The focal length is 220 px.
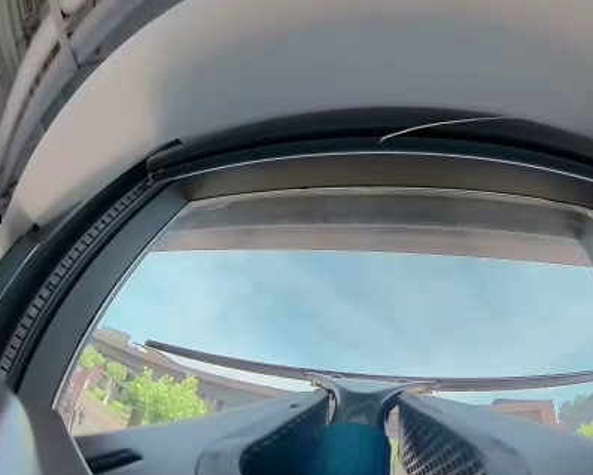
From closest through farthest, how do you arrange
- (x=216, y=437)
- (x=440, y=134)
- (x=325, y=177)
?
(x=216, y=437) < (x=440, y=134) < (x=325, y=177)

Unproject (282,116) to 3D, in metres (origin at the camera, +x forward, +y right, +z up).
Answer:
(0.401, -0.032, 0.215)

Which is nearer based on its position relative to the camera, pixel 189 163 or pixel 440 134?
pixel 440 134

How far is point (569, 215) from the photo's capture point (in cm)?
20.0

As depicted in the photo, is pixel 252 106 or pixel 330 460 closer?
pixel 330 460

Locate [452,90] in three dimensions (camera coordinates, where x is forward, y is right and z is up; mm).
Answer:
(270, 216, 241)

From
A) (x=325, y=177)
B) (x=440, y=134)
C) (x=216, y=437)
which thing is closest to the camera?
(x=216, y=437)

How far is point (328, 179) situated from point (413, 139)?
5.63 inches

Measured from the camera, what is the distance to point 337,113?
0.293 metres

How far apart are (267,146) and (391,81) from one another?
211 millimetres

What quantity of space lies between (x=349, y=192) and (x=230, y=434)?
342mm

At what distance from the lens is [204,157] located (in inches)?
14.05

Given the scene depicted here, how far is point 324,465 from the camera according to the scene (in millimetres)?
61

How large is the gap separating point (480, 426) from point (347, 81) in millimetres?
422

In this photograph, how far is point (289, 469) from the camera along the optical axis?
59 mm

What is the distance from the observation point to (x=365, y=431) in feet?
0.225

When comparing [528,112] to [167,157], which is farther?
[167,157]

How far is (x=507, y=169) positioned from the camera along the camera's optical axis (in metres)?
0.215

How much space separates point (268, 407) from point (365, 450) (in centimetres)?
4.3

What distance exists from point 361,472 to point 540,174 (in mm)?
382

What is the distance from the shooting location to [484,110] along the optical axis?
0.861 ft

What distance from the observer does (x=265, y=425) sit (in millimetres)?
59

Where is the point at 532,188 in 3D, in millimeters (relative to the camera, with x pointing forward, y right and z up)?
(214, 327, 92)
